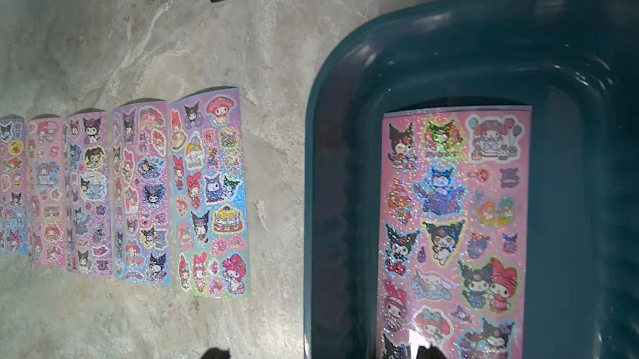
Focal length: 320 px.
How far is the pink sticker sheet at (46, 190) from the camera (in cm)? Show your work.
Physical size ≈ 17.1 cm
Endpoints: (46, 117), (46, 265)
Size in pixels = 265 - 117 = 148 px
Depth = focal length · physical size / size in pixels = 320 · 17.1 / 148 = 37.0 cm
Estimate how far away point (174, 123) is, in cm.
30.2
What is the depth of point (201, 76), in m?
0.288
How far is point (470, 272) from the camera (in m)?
0.193
